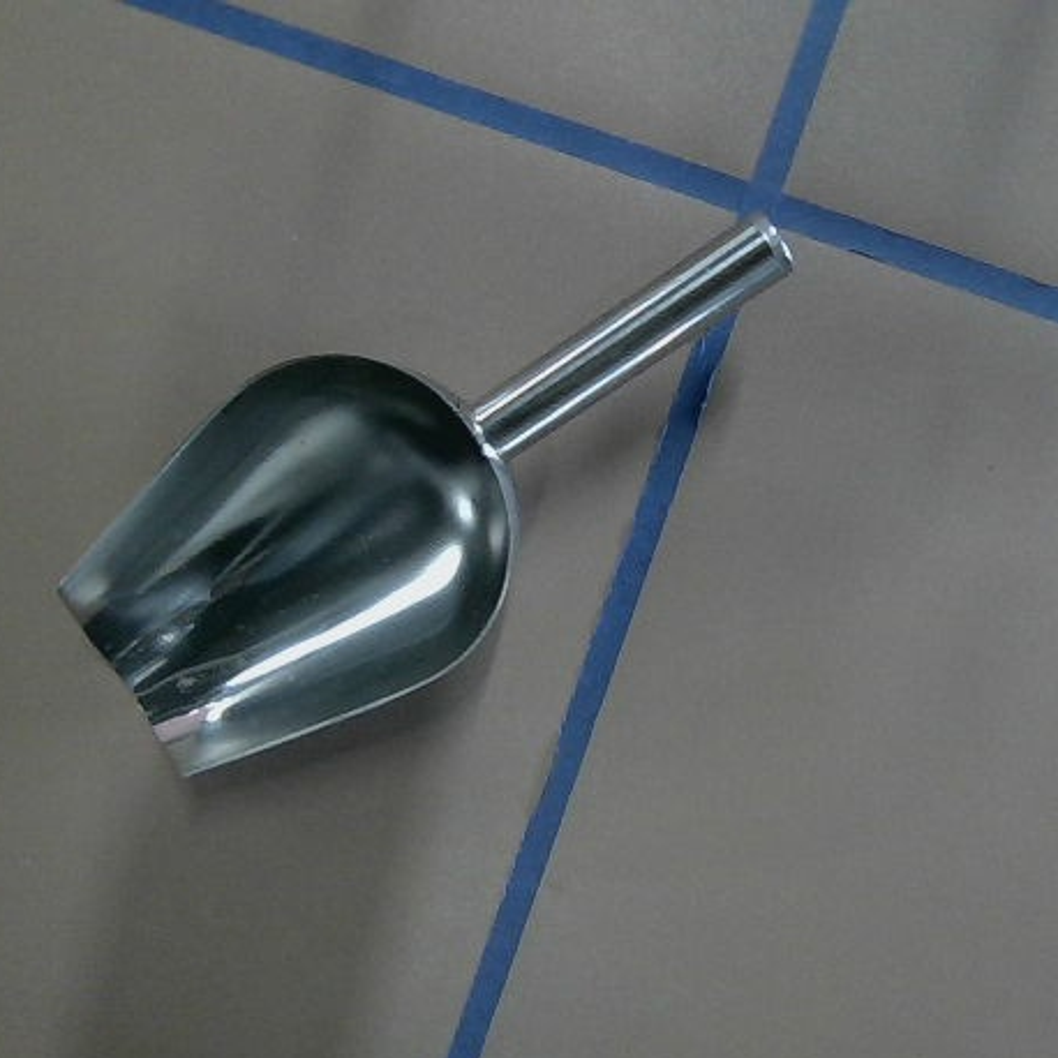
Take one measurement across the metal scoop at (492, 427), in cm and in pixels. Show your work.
Physical size ~ 22.8 cm
Edge pixels: (125, 679), (775, 234)
Size in the image = sqrt((775 - 125)**2 + (679 - 234)**2) = 788 px
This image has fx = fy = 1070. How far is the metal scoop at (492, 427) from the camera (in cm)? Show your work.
Distance = focal length * physical size / size in the image = 1070 * 22.8 / 788 = 31.0 cm
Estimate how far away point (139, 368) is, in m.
0.333
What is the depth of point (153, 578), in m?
0.313
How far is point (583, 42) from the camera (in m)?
0.325
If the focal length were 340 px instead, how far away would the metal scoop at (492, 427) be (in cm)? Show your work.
Distance = focal length * physical size / size in the image = 340 * 22.8 / 788 = 9.8 cm
